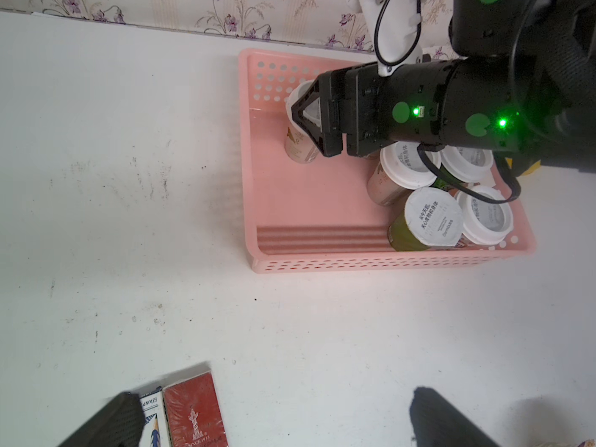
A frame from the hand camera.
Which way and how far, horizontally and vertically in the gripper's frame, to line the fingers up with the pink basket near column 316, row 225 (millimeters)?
Right 49 mm; down 64 mm
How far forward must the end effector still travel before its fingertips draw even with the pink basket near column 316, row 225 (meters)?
0.282 m
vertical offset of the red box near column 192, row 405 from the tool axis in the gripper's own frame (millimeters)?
Down 163 mm
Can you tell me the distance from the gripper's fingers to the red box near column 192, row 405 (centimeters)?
21.5 cm
